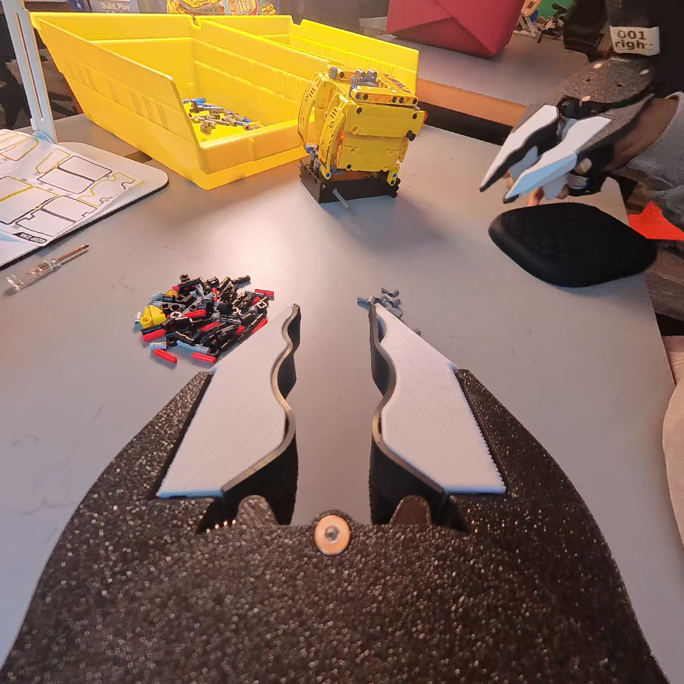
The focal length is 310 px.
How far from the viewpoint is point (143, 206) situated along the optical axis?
316mm

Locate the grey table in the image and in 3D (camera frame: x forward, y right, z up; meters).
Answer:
[94, 390], at (0.189, -0.152, -0.030)

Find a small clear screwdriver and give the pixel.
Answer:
(46, 268)

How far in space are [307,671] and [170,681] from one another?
0.02 metres

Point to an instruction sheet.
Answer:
(46, 177)

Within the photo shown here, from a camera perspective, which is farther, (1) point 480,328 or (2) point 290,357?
(1) point 480,328

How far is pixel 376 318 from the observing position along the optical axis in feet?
0.42

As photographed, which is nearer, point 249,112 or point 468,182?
point 468,182

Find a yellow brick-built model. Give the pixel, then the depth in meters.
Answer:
(357,133), 0.302 meters

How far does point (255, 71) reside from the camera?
43.8cm

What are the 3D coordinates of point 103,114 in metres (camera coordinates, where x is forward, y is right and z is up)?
(0.386, -0.301, 0.287)

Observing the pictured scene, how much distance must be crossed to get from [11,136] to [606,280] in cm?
63.5

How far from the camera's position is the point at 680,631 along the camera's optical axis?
148mm

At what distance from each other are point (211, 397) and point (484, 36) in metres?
1.10

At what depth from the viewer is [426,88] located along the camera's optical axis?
1.811 feet

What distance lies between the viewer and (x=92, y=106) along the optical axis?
39.3 cm

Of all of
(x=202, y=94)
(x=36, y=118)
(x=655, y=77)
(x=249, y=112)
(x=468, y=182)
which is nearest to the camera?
(x=655, y=77)

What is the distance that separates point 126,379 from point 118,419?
27 millimetres

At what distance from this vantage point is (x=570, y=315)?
287mm

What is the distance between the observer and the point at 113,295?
238mm

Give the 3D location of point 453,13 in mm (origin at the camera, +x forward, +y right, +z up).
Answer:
(745, 271, 799)
